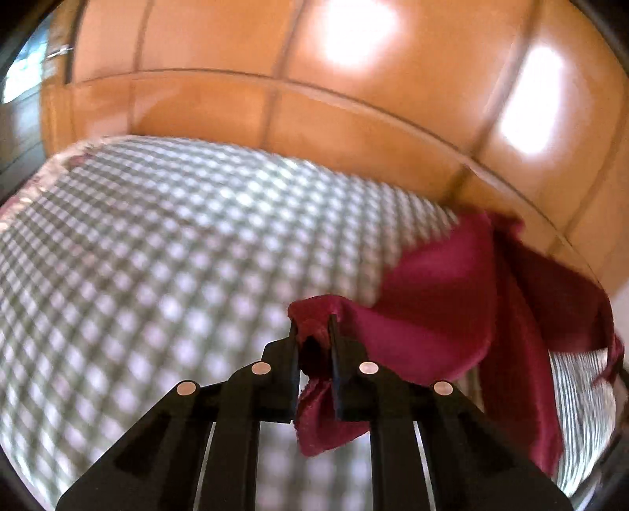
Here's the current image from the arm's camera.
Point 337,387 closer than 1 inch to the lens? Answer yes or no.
no

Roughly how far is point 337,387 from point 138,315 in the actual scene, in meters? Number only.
0.170

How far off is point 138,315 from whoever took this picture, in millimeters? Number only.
154

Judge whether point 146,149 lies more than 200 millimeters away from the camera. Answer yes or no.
yes

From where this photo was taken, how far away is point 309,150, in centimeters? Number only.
44.6

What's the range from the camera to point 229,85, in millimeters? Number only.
360

